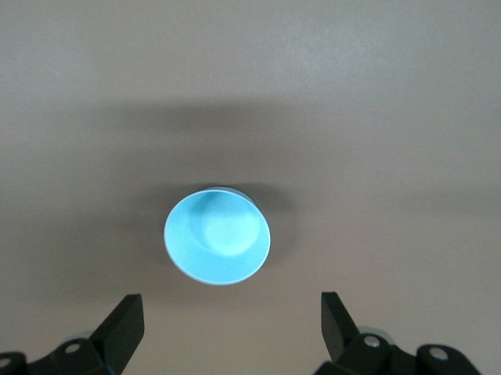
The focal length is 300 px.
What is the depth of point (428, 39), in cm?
30.8
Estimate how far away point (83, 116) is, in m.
0.350
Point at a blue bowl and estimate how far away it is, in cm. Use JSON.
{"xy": [216, 232], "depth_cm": 38.5}
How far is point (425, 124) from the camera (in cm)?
33.5
